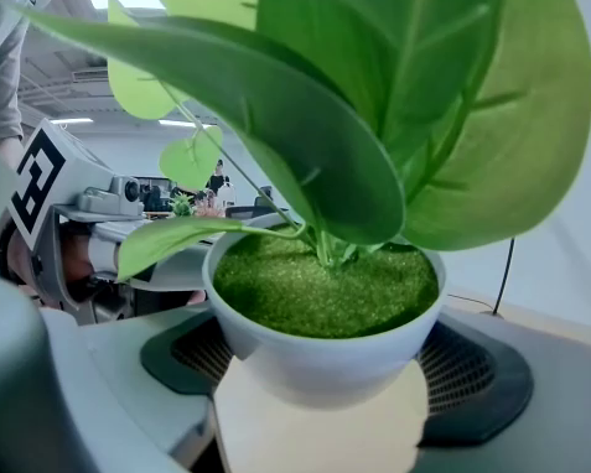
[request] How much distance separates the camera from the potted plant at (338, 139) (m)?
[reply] 0.041m.
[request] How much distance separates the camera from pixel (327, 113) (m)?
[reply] 0.037m.
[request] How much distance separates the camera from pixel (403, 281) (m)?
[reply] 0.068m.
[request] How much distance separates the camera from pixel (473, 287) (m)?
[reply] 0.515m.
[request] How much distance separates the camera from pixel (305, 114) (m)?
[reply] 0.039m.
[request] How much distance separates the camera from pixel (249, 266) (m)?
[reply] 0.080m.
